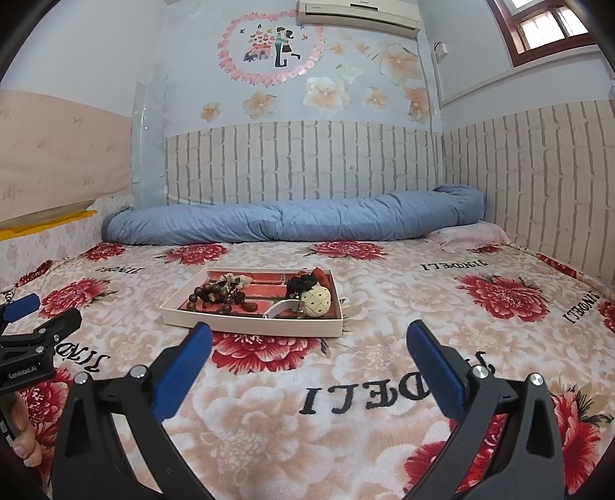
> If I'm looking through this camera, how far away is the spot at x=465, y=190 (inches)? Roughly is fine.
39
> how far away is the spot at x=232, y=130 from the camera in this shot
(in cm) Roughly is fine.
125
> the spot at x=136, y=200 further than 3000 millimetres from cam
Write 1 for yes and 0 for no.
0
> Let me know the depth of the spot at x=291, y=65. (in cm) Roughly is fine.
115
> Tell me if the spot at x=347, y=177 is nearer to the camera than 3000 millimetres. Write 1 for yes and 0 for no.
1
